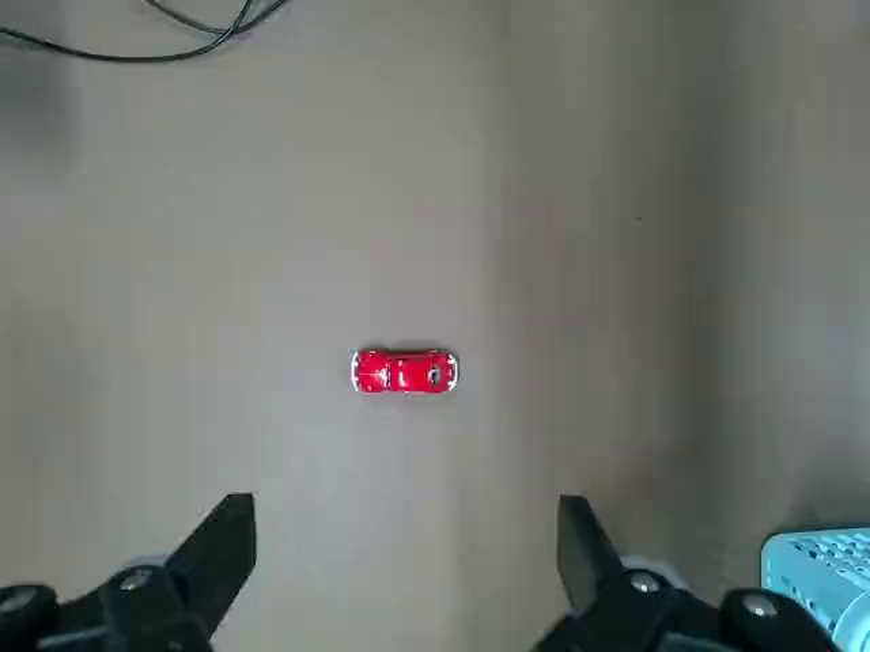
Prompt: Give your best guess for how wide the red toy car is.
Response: 0.045 m.

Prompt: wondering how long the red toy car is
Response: 0.118 m.

